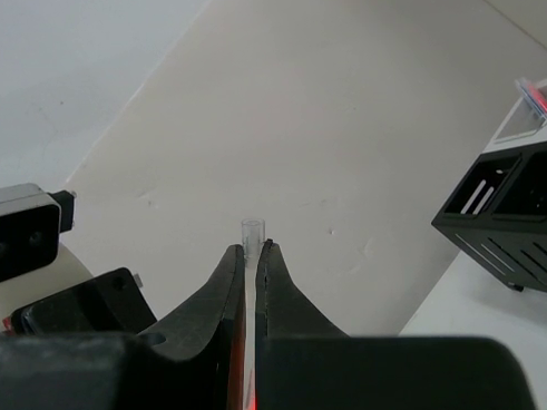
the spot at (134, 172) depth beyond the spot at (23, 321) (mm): 483
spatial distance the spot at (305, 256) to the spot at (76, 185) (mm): 374
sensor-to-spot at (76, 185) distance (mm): 679
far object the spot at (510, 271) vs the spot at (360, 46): spot at (360, 46)
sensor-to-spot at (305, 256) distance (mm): 700
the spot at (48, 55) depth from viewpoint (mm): 689
